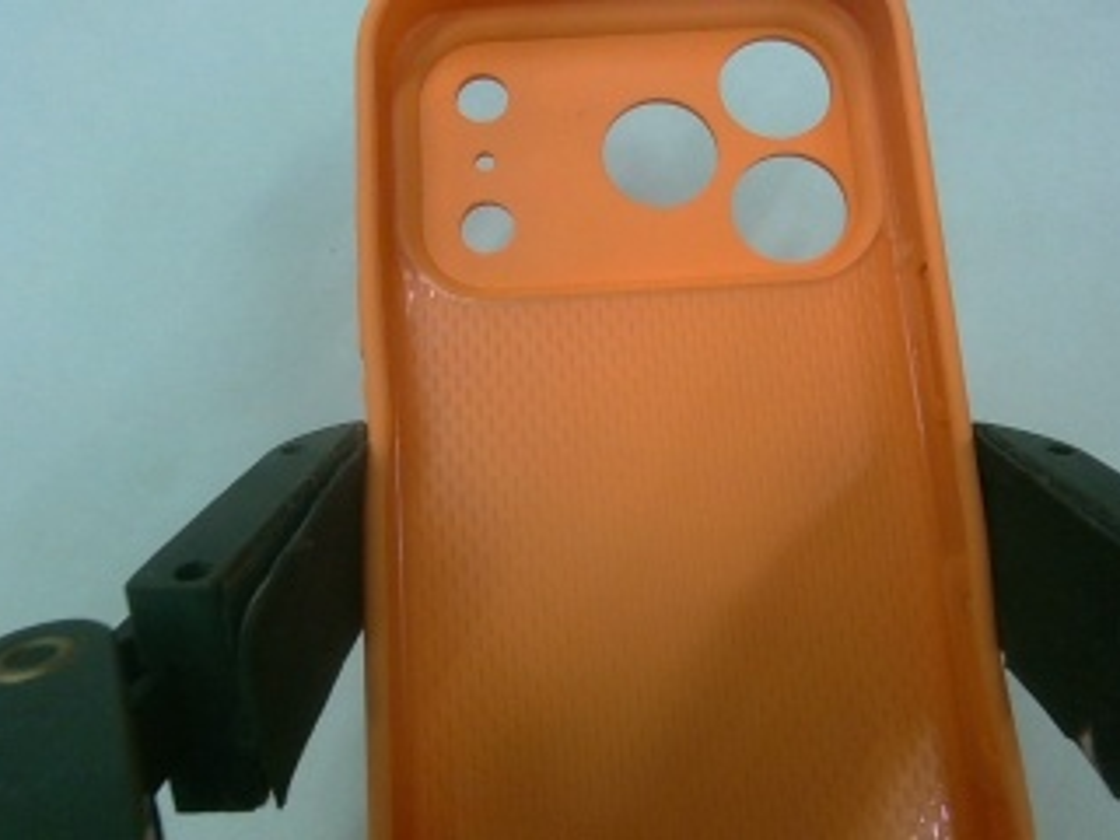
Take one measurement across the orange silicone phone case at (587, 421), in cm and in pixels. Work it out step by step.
Actual size ~ 6.8 cm
Endpoints: (371, 425), (969, 415)
Apparent size = sqrt((969 - 371)**2 + (425 - 415)**2) = 598 px
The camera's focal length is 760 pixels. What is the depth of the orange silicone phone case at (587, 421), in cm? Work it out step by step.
Depth = focal length * actual size / apparent size = 760 * 6.8 / 598 = 8.6 cm
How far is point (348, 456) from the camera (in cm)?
8.4
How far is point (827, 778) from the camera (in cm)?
8.6
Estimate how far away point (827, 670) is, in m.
0.088
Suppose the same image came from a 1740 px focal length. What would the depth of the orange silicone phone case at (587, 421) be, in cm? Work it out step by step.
Depth = focal length * actual size / apparent size = 1740 * 6.8 / 598 = 19.8 cm
